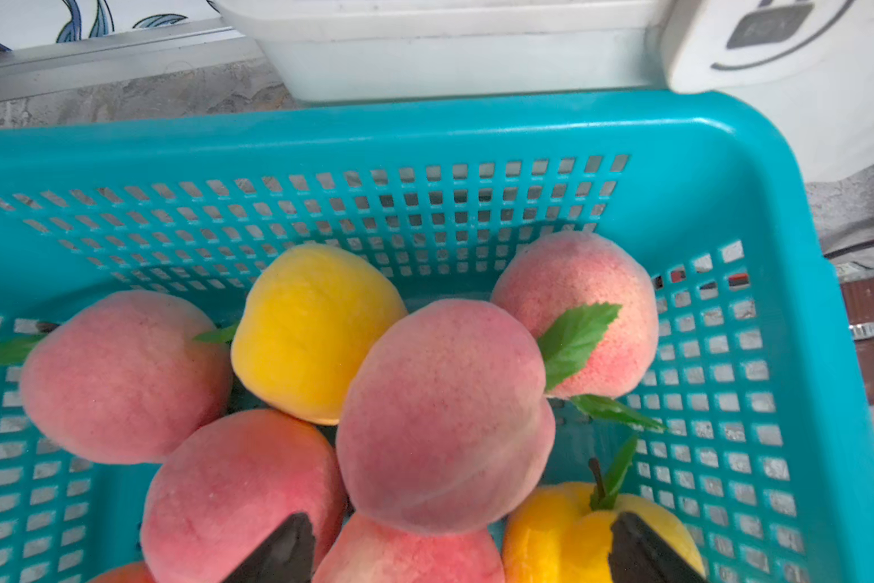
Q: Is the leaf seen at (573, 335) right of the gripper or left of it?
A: right
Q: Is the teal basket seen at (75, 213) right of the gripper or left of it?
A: left
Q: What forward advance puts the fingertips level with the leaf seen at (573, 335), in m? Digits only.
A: 0.052
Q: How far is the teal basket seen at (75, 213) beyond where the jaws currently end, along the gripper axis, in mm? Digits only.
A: 95
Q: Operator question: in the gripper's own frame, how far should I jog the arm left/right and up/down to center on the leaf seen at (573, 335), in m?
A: right 0.037, then up 0.025
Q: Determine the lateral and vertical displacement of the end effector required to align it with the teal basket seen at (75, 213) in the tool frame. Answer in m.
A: left 0.159, then up 0.055
